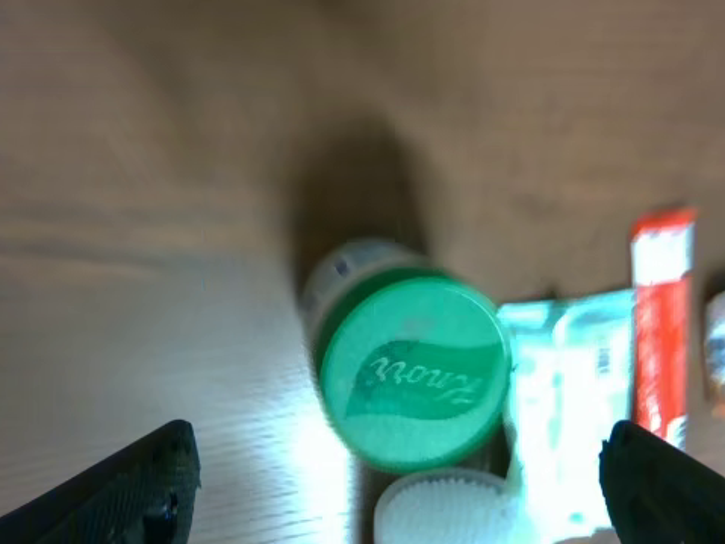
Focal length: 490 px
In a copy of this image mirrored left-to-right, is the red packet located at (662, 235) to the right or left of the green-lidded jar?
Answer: left
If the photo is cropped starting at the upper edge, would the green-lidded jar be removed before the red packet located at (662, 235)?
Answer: no
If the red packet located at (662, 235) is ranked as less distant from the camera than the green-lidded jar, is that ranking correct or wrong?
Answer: wrong
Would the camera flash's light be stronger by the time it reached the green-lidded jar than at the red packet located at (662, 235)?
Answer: yes
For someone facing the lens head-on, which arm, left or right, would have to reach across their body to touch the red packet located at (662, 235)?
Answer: right
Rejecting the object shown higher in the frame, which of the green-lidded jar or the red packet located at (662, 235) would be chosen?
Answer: the green-lidded jar
